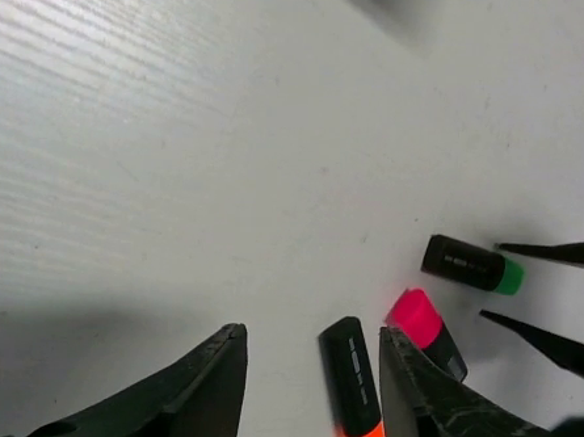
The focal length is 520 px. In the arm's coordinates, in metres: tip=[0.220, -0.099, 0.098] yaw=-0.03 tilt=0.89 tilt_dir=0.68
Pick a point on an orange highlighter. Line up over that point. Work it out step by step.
Orange highlighter: pixel (353, 389)
Going straight down, the gripper lands at: (170, 266)
Offset right in the image ≈ 0.093 m
Offset up in the image ≈ -0.091 m
Image right, in the arm's axes = (cos(yaw), sin(yaw)) = (cos(-0.03), sin(-0.03)) = (1.000, -0.030)
Image up, in the arm's axes = (-sin(yaw), cos(yaw)) = (0.030, 1.000)
Move = offset right × image right + offset up × image up = 0.093 × (1.000, -0.030) + (-0.091) × (0.030, 1.000) = (0.090, -0.094) m
New position = tip + move = (0.220, -0.099) + (0.090, -0.094) = (0.310, -0.193) m
Length of the move = √(0.090² + (-0.094)²) = 0.130 m
Lined up to begin with (within 0.02 m)? 0.130 ≥ 0.02, so no
